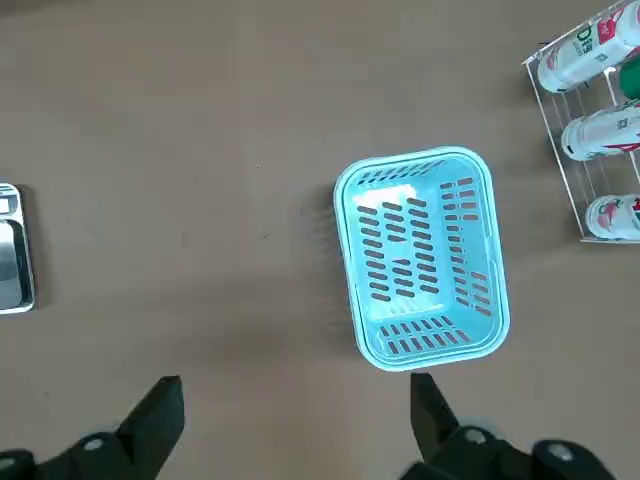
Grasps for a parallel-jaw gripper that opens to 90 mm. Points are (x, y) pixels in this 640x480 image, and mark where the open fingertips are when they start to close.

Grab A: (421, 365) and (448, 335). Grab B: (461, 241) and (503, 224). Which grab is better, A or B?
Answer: B

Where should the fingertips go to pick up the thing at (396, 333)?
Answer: [[319, 233], [370, 250]]

